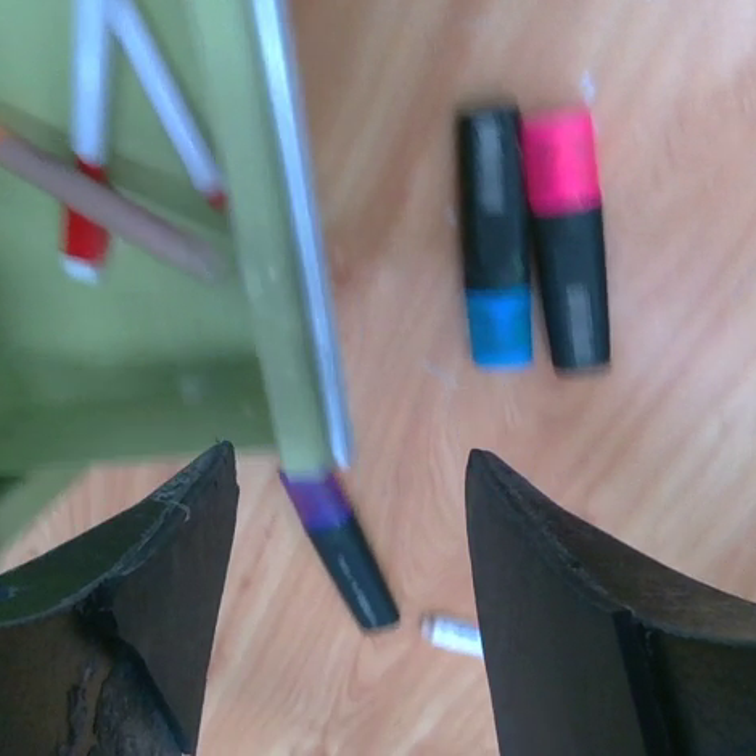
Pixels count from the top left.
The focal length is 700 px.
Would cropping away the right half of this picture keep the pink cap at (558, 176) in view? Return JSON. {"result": "no"}
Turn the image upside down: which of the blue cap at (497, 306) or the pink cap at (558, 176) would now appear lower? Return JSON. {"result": "the pink cap"}
